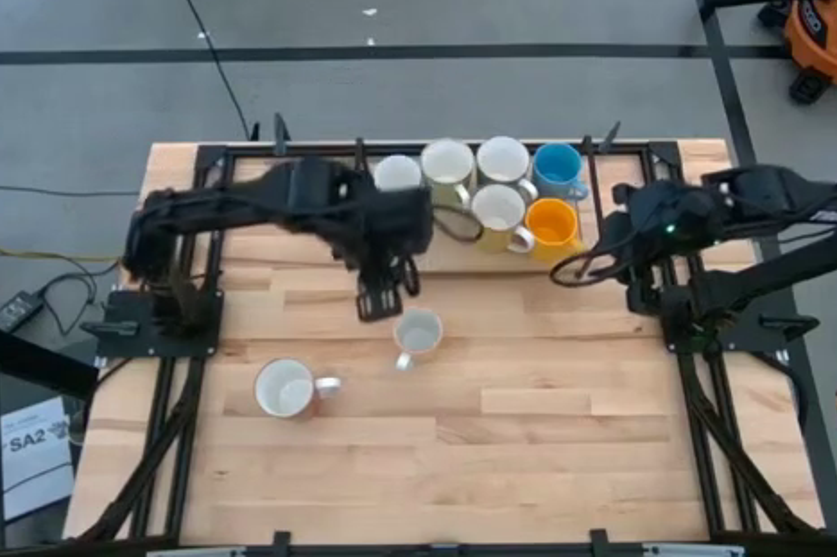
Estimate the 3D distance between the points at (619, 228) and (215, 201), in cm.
47.0
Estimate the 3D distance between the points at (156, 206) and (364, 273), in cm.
25.1
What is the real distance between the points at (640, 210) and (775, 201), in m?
0.136
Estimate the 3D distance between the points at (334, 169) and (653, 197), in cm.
35.4
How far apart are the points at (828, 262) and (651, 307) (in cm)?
28.2
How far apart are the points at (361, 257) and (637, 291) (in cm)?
34.8
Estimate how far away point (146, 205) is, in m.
0.627
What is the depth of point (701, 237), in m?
0.672
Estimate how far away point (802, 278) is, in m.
0.825
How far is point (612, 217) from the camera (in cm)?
70.6
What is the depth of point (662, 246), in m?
0.702
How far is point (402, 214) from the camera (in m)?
0.603
